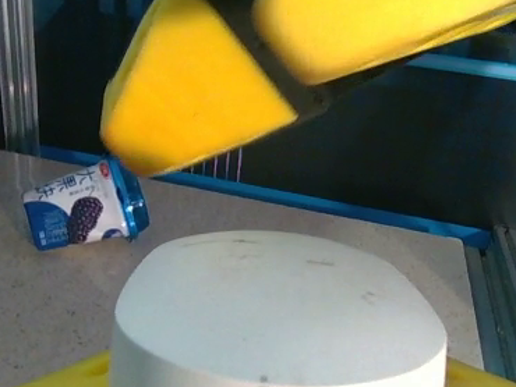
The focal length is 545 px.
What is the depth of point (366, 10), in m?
0.080
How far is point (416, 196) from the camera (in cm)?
75.4
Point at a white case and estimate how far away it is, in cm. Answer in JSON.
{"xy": [279, 365], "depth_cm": 5.0}
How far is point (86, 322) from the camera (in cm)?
46.9
